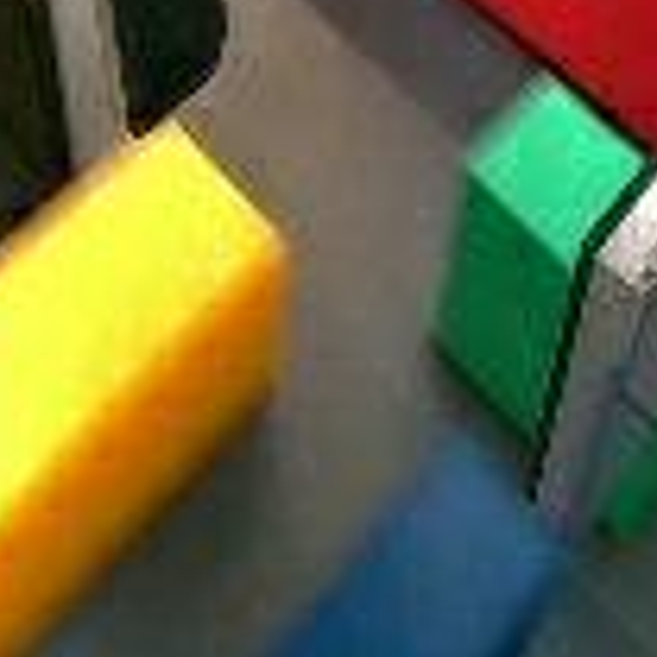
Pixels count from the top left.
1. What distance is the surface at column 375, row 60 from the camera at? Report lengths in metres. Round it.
0.29
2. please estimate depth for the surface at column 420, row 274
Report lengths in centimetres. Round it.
26
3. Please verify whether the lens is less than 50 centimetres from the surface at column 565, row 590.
Yes
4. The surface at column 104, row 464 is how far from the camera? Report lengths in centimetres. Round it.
19
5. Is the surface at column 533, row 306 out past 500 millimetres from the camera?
No
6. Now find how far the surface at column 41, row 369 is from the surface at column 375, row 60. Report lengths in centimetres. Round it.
14
